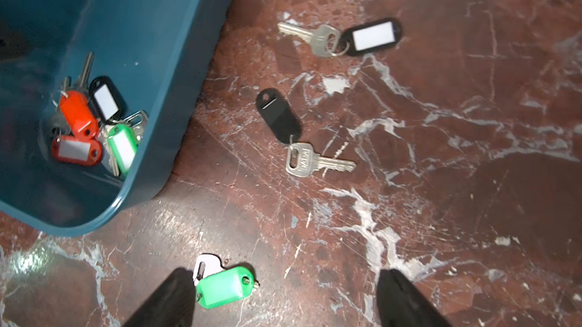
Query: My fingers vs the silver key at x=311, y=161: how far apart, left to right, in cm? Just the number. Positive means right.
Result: 2.0
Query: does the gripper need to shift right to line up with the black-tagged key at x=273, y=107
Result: No.
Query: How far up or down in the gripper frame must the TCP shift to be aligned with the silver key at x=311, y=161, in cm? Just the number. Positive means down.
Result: 3.3
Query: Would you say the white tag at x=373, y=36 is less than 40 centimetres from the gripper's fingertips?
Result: Yes.
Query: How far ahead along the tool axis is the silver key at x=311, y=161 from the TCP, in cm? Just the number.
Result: 11.8
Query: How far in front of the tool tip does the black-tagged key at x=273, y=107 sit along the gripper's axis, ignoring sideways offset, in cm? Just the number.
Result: 14.5
